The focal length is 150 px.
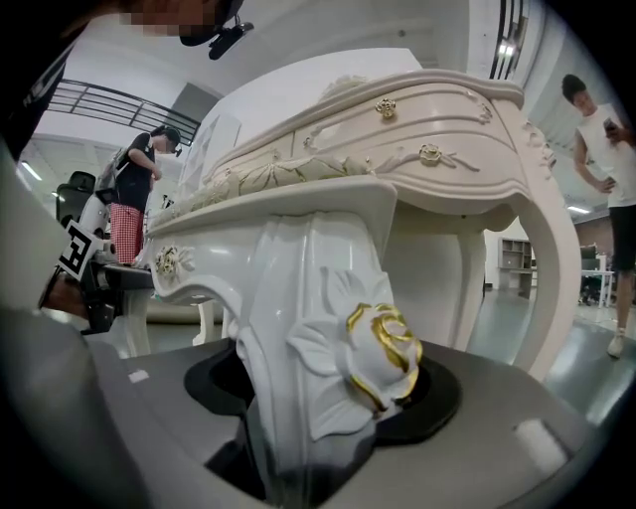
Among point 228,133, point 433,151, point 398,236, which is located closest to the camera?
point 433,151

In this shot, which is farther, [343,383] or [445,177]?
[445,177]

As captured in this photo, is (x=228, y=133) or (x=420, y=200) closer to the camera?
(x=420, y=200)

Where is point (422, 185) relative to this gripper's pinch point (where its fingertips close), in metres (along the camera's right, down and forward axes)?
(0.134, -0.138, 0.044)

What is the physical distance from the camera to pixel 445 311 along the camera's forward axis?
41.2 cm

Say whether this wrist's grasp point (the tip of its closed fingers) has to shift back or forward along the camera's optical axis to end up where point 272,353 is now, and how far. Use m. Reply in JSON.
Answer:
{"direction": "back", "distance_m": 0.055}

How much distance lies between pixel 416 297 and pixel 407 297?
0.032 meters

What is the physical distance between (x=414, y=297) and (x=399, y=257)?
150 millimetres

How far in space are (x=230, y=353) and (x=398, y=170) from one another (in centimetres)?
24.0

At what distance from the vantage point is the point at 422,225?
433 mm

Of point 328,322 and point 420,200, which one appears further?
point 420,200

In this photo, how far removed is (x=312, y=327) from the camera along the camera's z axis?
0.052 metres

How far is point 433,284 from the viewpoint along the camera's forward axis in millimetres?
431

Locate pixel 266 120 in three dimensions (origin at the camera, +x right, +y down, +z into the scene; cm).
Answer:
(-42.4, -111.2, 95.4)

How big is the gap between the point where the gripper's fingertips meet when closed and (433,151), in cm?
23.3

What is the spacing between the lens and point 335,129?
0.228 m

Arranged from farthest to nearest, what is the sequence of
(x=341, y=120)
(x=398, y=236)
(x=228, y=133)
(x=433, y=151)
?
(x=228, y=133)
(x=398, y=236)
(x=341, y=120)
(x=433, y=151)

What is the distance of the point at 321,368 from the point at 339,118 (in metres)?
0.350

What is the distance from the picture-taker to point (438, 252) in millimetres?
419

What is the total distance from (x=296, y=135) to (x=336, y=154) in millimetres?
133

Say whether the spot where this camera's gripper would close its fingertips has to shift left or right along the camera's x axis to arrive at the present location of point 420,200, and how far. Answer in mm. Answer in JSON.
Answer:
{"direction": "right", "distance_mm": 142}

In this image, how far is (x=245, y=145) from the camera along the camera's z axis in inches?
13.23

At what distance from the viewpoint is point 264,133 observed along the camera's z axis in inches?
12.01

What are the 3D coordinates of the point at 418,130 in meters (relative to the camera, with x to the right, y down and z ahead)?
(0.137, -0.170, 0.145)

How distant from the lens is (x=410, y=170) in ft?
0.516

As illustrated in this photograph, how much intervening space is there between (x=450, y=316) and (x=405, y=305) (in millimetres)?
173

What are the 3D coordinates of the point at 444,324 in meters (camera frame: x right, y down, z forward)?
(0.450, 0.247, 0.412)
